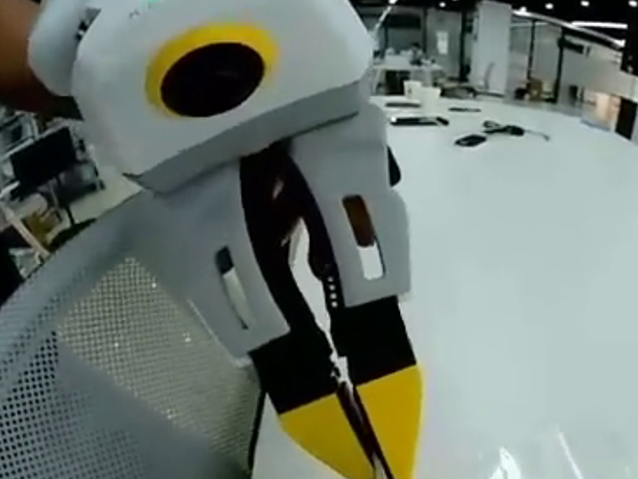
Depth of pixel 514,41 from the viewer? Give it in cm. Answer in a sentence.
Answer:
It's about 497.0 centimetres away.
Estimate the true distance between pixel 514,41 and pixel 228,184. Give it in cm. Tell me briefly.
Answer:
Around 672.4 centimetres, point to point.
Relative to the camera, is pixel 485,116 nearer than pixel 97,284?
Answer:
No
